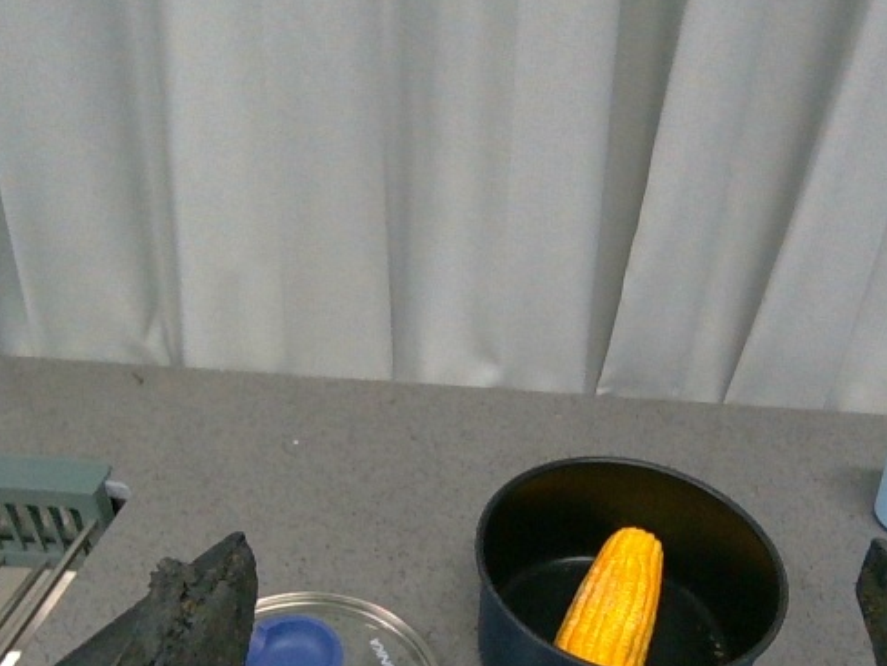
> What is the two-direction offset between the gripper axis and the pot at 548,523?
The in-plane displacement from the gripper axis to the pot at 548,523 amounts to 3 centimeters right and 23 centimeters down.
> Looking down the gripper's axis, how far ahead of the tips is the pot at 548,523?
Along where the gripper points, the separation between its tips and the pot at 548,523 is 31 centimeters.
